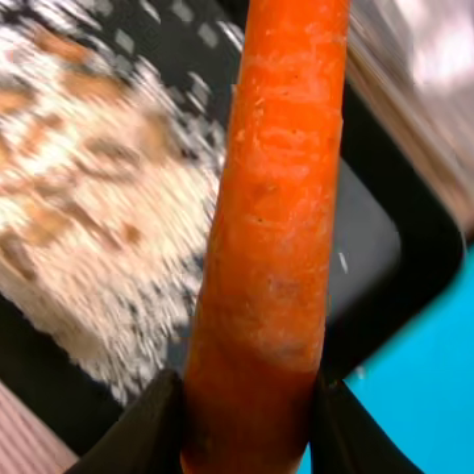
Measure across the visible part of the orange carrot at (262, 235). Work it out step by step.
Real size ~ 2.5 cm
Edges: (212, 229), (331, 245)
Apparent size = sqrt((331 - 212)**2 + (245 - 229)**2) = 120 px
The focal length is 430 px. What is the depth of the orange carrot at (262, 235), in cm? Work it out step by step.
Depth = focal length * real size / apparent size = 430 * 2.5 / 120 = 9.0 cm
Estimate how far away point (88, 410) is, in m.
0.212
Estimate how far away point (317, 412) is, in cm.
7.6
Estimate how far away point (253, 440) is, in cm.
7.9
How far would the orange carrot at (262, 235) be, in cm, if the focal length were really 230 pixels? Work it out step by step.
Depth = focal length * real size / apparent size = 230 * 2.5 / 120 = 4.8 cm
